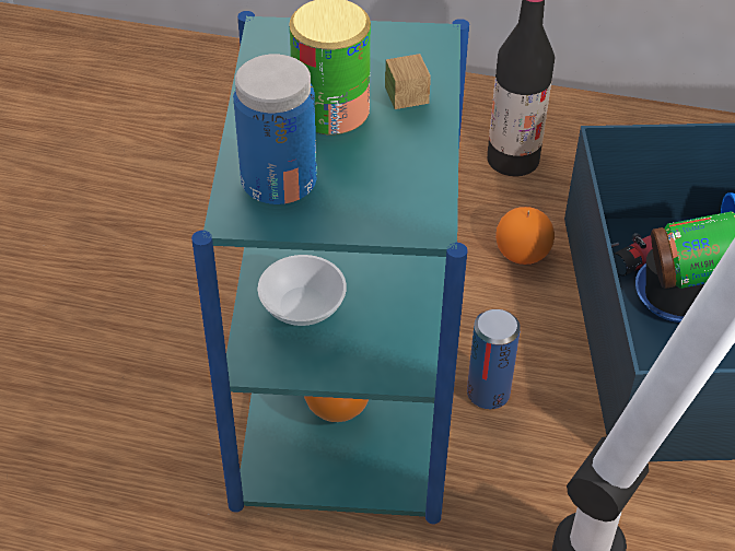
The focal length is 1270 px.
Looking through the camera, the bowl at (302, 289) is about 137 cm away.
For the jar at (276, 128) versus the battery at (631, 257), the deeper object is the battery.
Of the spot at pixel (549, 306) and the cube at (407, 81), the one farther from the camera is the spot at pixel (549, 306).
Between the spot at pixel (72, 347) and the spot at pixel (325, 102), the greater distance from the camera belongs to the spot at pixel (72, 347).
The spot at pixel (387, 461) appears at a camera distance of 149 cm.
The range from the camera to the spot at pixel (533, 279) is 169 cm.
